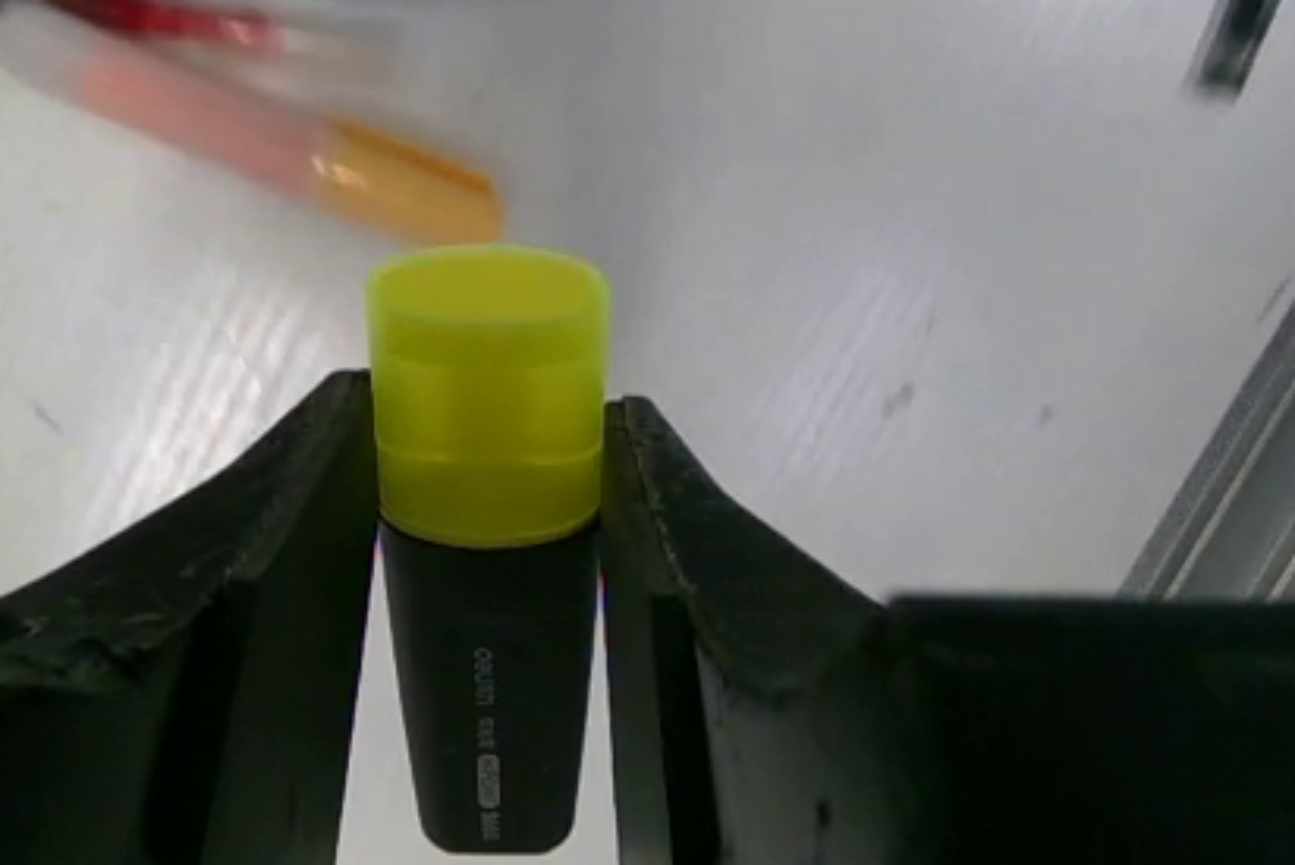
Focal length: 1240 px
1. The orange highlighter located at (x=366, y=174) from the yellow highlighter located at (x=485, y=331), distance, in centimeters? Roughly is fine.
17cm
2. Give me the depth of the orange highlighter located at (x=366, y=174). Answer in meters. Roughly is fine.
0.28m
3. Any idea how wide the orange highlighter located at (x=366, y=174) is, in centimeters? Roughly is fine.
2cm
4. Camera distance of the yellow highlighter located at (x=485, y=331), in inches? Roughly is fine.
5in
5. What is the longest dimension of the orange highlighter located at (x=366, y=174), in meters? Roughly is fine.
0.12m
